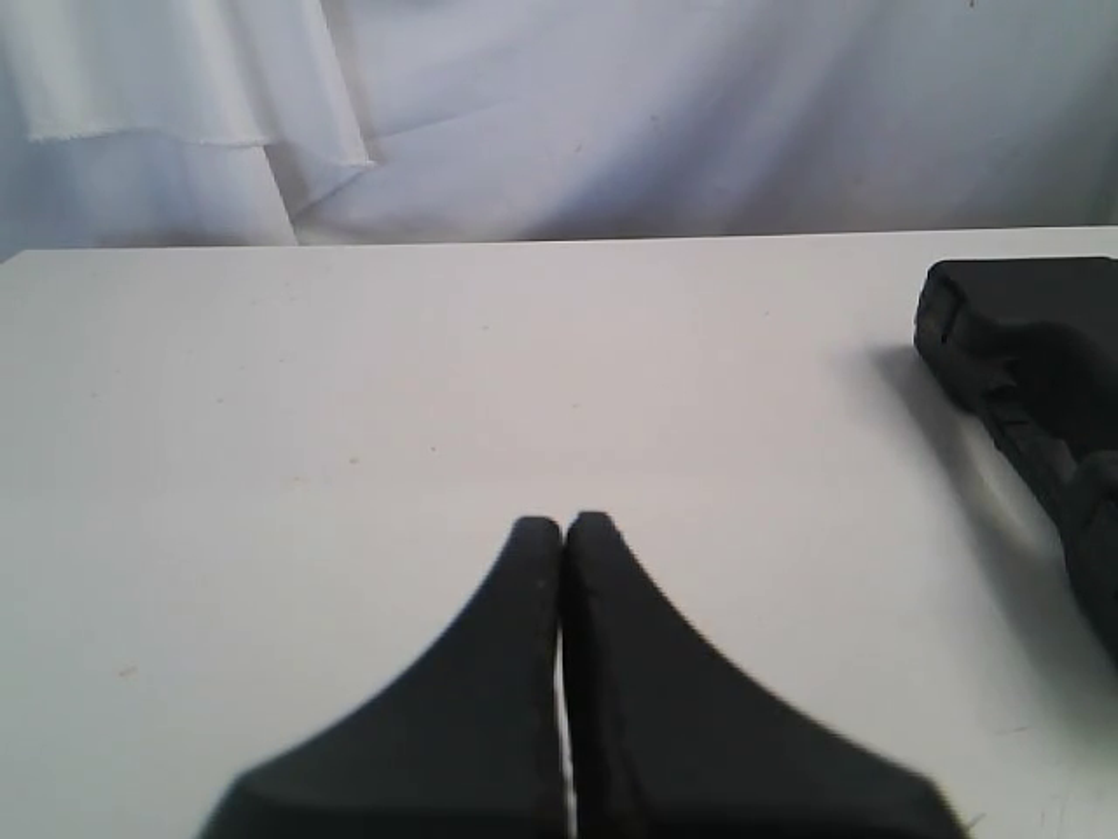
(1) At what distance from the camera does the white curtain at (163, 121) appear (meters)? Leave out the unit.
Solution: 0.774
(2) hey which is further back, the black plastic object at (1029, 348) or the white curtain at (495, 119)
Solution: white curtain
